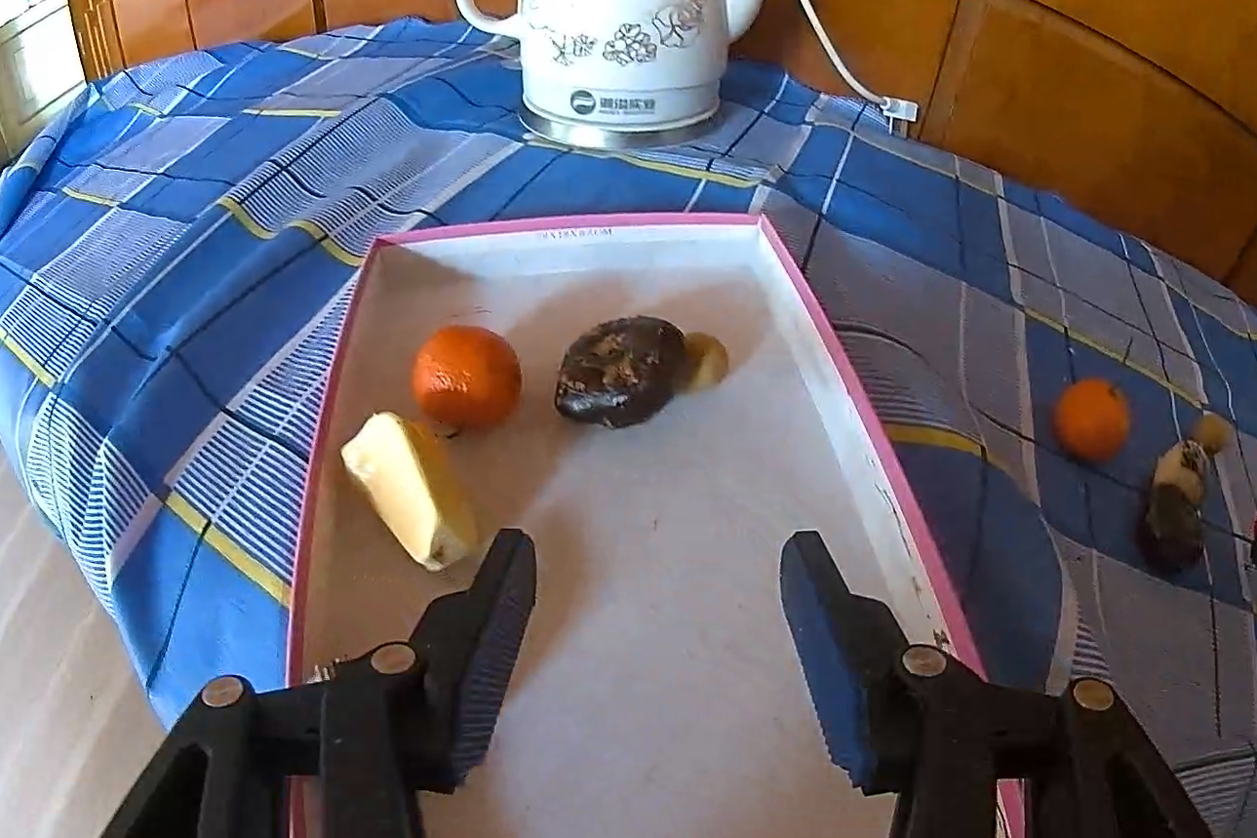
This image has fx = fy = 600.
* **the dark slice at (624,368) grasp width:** 4 cm
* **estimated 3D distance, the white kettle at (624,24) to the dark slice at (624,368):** 25 cm
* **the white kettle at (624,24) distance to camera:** 32 cm
